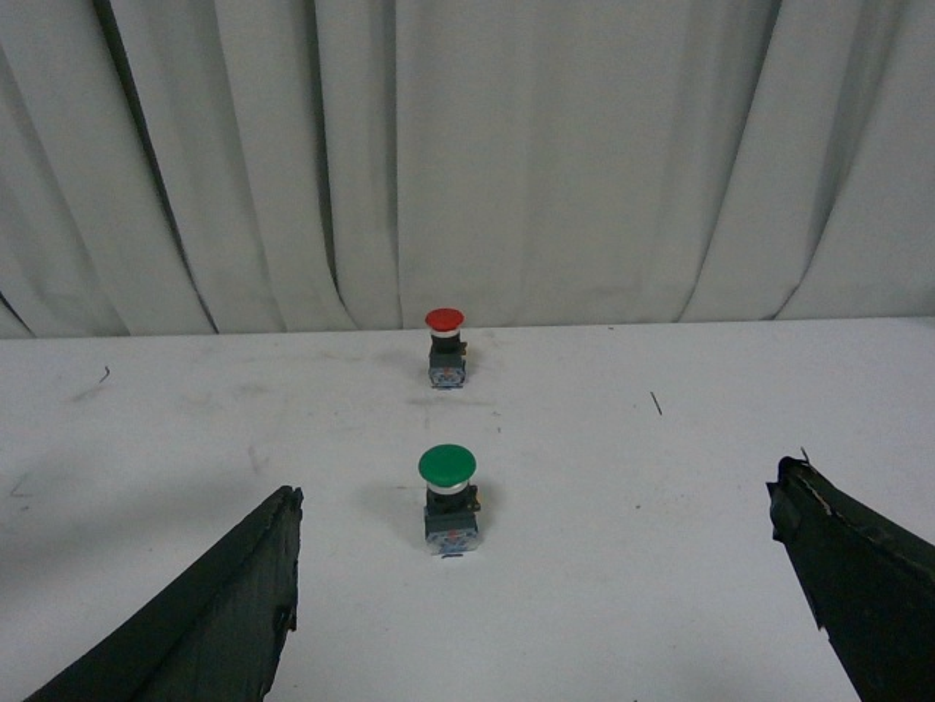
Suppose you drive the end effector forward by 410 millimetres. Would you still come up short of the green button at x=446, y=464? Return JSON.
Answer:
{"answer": false}
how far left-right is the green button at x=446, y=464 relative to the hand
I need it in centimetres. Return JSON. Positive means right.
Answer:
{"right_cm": -2.3}
